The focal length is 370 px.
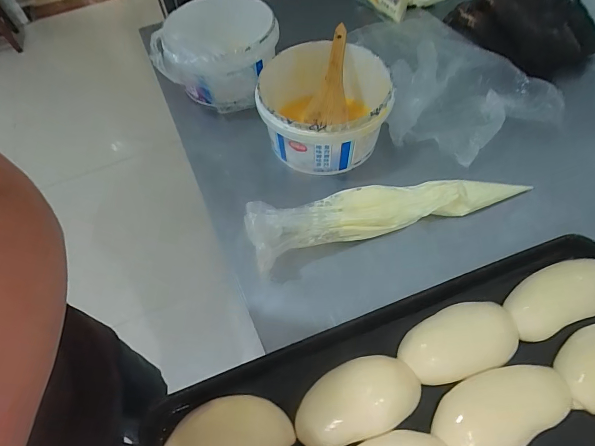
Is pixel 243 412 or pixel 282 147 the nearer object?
pixel 243 412

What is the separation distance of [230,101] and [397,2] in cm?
44.2

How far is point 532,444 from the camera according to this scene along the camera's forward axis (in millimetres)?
378

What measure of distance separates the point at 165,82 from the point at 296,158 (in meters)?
0.311

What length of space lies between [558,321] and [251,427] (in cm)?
36.9

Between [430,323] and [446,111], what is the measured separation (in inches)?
15.65

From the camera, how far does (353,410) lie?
0.379m

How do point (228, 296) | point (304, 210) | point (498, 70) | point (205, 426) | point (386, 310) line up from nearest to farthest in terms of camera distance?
1. point (205, 426)
2. point (386, 310)
3. point (304, 210)
4. point (498, 70)
5. point (228, 296)

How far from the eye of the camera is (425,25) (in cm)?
77.6

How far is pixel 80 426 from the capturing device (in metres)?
0.538

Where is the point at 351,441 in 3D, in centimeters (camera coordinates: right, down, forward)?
(5.6, 22.5, 38.1)

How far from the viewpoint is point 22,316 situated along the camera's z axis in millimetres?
205

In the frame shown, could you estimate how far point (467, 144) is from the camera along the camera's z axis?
0.579m

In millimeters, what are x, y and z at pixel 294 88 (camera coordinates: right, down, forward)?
(-6, -253, 694)

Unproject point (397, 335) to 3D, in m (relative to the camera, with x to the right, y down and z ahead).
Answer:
(0.125, 0.141, 0.462)

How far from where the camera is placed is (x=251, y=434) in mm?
386

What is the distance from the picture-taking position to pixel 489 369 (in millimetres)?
409

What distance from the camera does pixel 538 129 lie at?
595 mm

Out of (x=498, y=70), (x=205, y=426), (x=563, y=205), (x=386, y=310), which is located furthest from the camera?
(x=498, y=70)

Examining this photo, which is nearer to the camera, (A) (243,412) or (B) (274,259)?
(A) (243,412)

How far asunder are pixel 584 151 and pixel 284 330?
21.73 inches

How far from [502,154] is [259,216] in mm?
386

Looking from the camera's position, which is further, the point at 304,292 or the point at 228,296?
the point at 228,296
